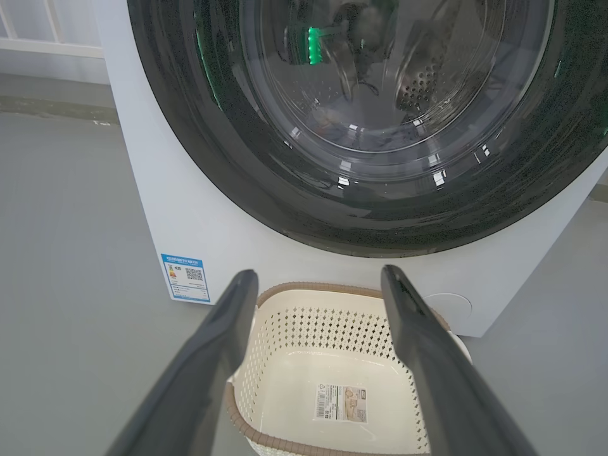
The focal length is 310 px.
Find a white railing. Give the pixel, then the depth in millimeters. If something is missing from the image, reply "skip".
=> [12, 38], 980 millimeters
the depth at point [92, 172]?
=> 853 millimeters
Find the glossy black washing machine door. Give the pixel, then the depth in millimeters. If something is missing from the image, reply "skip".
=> [379, 208], 375 millimeters
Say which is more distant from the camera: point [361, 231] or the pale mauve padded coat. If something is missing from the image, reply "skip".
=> skip
